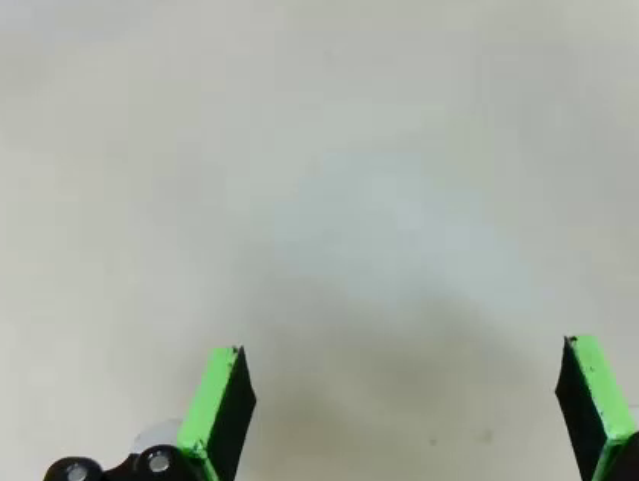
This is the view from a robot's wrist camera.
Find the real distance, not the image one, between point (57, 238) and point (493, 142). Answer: 213 millimeters
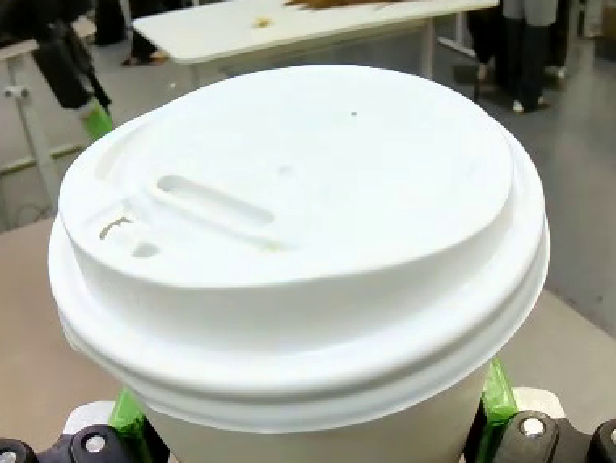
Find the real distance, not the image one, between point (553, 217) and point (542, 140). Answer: 713 millimeters
